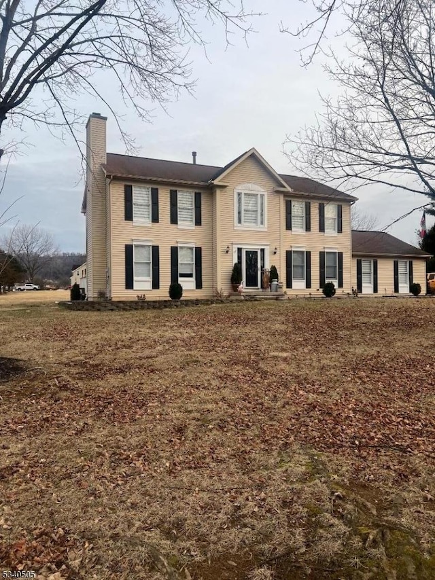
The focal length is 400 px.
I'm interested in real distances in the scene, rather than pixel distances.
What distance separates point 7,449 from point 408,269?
2425 cm

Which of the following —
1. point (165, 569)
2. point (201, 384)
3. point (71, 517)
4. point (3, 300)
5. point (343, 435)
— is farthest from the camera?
point (3, 300)

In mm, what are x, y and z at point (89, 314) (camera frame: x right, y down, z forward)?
(-4424, 857, 13789)

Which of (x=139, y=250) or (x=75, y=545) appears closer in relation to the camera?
(x=75, y=545)

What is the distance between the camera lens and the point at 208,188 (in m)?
18.2

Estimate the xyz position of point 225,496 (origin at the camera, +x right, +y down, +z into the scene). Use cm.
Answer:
(6, 154, 298)

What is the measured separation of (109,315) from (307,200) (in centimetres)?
1163

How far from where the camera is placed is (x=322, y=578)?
86.4 inches

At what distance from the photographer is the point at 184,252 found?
18.0m

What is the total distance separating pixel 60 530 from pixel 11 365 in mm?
4324

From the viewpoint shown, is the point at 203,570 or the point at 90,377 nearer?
the point at 203,570

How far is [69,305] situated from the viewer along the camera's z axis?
53.6 feet

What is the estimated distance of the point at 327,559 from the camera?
234cm

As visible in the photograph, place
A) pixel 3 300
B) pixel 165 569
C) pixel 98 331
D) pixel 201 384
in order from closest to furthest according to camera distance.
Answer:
pixel 165 569 → pixel 201 384 → pixel 98 331 → pixel 3 300

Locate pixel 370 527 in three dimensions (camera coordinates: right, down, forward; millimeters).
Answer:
(1005, 1558, 2619)

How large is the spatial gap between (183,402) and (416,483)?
8.83 ft

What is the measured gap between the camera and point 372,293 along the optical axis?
73.6 ft

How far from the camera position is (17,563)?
2275mm

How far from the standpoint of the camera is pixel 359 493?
305 cm

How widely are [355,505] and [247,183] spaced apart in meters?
16.9

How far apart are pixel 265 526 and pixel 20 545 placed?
1519 mm

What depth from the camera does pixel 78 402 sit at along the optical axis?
4.89 meters
